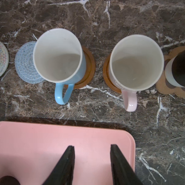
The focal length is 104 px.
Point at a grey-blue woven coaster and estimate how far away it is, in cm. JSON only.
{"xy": [25, 64], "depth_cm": 28.4}
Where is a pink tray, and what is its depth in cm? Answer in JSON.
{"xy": [21, 144], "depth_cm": 28.5}
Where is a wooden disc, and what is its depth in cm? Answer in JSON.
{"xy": [89, 67], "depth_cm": 26.6}
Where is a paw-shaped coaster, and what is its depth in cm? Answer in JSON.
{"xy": [175, 91], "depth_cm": 25.4}
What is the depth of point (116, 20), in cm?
27.5
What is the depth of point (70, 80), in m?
0.178
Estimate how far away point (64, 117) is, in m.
0.279
